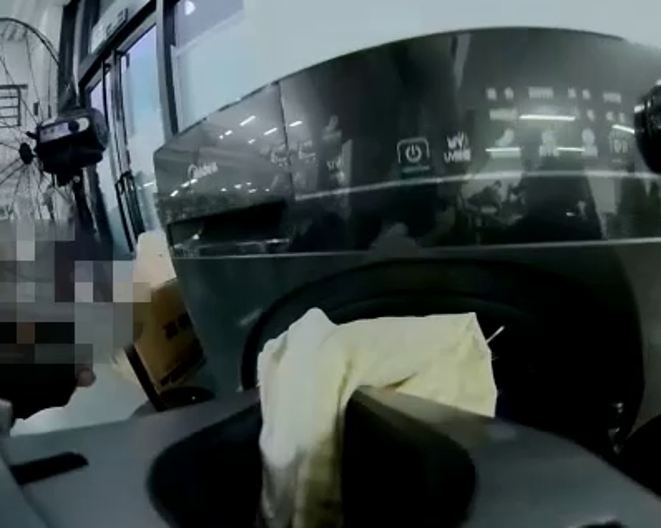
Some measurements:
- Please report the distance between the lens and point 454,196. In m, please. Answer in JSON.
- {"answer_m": 0.138}
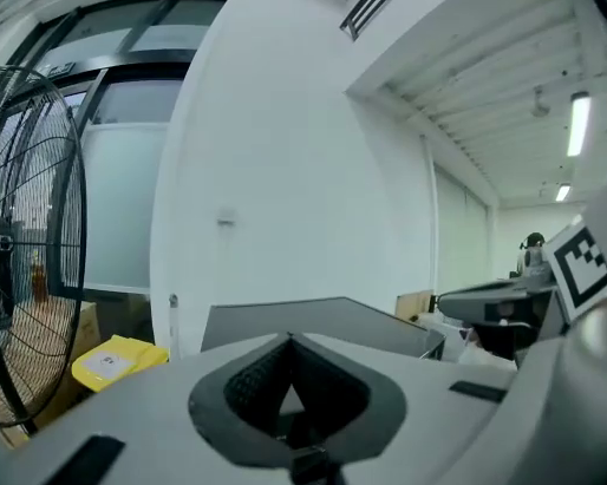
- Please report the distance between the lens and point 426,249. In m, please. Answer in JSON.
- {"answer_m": 1.586}
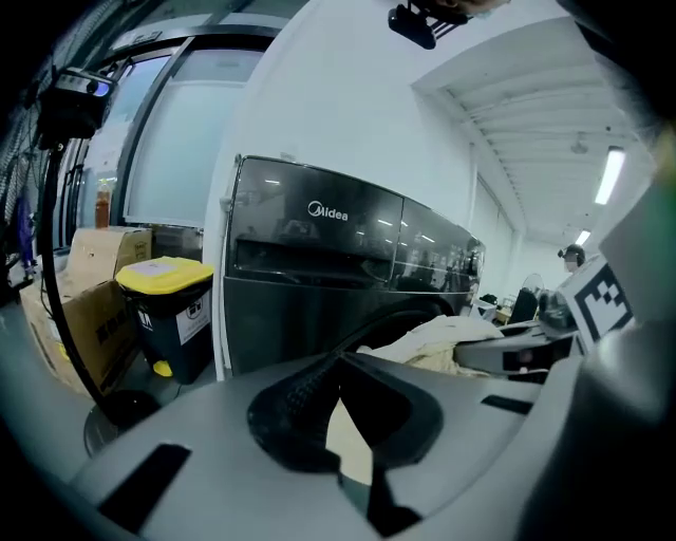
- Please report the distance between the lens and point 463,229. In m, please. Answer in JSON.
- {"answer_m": 0.264}
